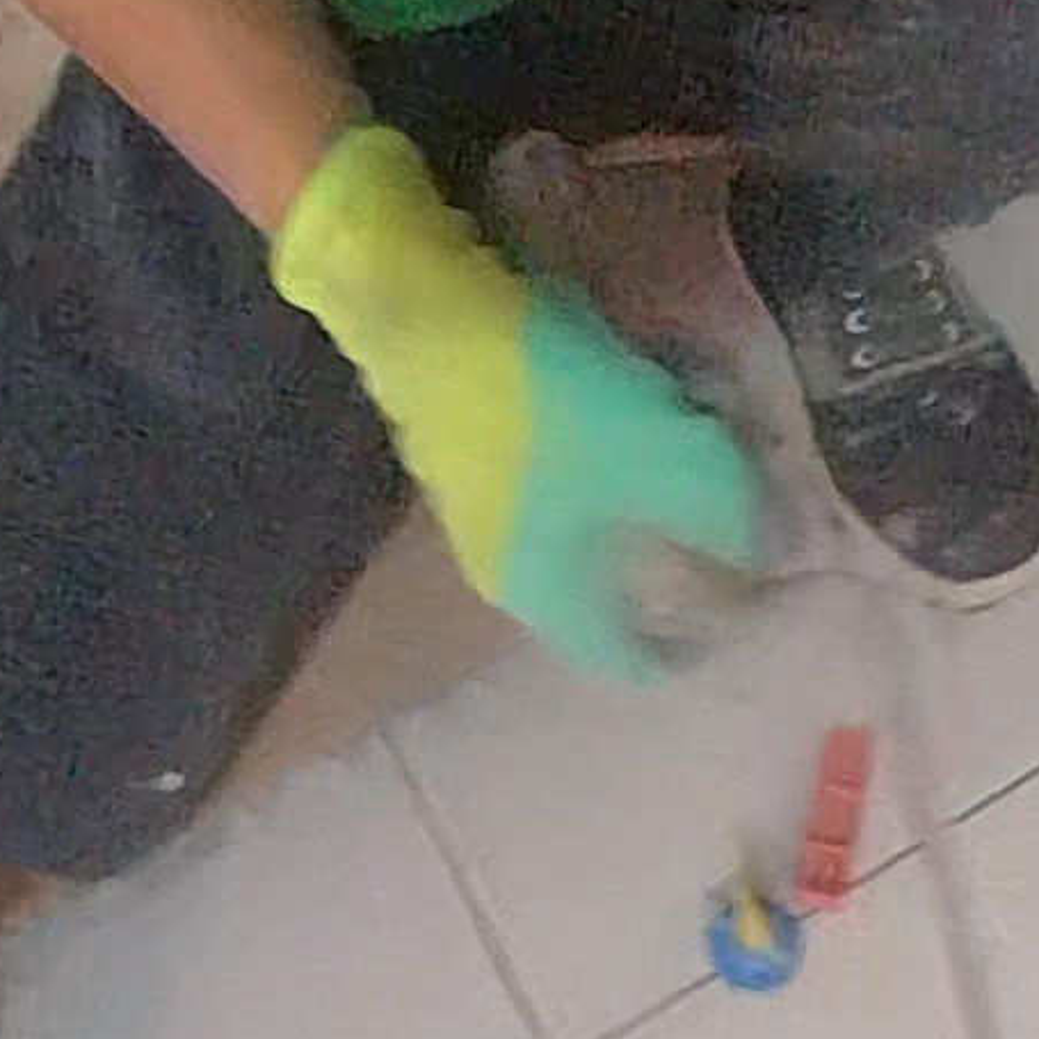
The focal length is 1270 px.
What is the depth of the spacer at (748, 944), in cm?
46.4
